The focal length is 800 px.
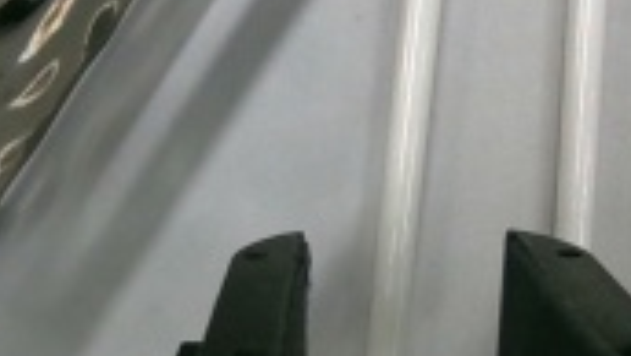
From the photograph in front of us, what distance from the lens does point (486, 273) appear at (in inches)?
5.14

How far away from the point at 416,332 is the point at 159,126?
54 millimetres

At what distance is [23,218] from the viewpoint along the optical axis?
0.429 ft

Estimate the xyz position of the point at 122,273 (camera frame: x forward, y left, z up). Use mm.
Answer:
(130, 31, -16)

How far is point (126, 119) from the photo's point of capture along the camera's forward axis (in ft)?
0.436

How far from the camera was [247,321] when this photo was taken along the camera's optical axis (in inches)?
3.18

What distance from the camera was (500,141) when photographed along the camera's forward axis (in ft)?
0.437

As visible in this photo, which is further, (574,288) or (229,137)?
(229,137)

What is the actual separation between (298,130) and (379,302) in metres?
0.031

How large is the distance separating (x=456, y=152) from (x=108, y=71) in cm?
5.9

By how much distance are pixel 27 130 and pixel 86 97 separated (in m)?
0.013

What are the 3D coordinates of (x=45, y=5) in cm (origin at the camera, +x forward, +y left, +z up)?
(10.6, 3.5, 2.2)

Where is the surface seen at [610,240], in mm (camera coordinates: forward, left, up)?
(131, -50, -10)

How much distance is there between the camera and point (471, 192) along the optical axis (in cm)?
13.2

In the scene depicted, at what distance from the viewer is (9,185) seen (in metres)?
0.129

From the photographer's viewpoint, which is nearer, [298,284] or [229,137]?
[298,284]

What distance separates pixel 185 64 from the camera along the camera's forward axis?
13.4 centimetres

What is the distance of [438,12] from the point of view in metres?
0.136

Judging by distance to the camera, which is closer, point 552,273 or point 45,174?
point 552,273
